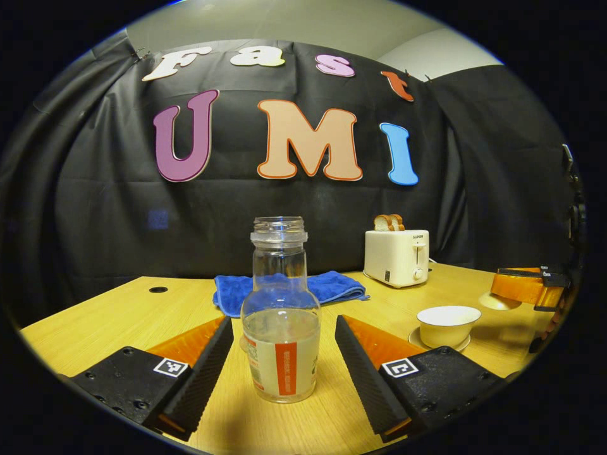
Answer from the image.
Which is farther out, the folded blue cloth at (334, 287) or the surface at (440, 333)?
The folded blue cloth at (334, 287) is further away.
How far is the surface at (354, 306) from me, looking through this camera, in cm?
Around 37.2 cm.
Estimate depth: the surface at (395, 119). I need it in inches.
It's 25.9 in away.
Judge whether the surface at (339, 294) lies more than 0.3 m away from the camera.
Yes
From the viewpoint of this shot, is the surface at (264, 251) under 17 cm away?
Yes
